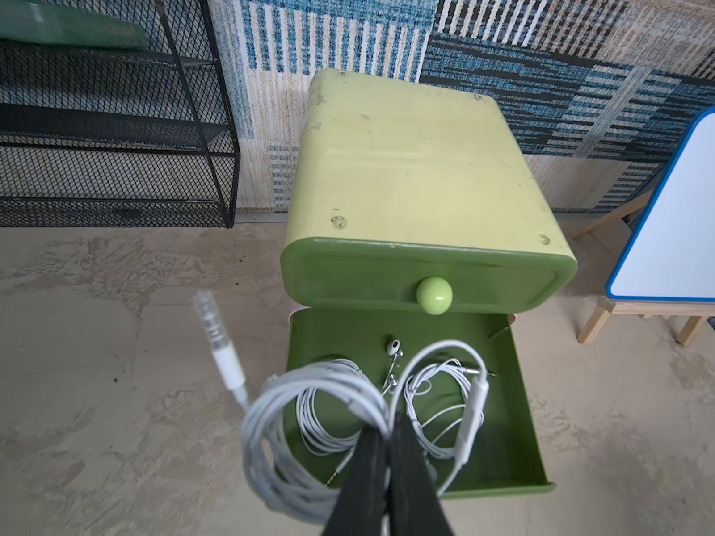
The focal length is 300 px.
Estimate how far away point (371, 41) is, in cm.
34.0
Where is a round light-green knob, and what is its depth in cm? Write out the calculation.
Location: (435, 289)
Edge pixels: (416, 295), (452, 295)
Apparent size = 452 - 416 = 36 px
Actual size ≈ 2.3 cm
Distance from the camera = focal length · actual size / apparent size = 300 · 2.3 / 36 = 19.2 cm
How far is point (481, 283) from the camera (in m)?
0.20
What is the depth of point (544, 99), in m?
0.43
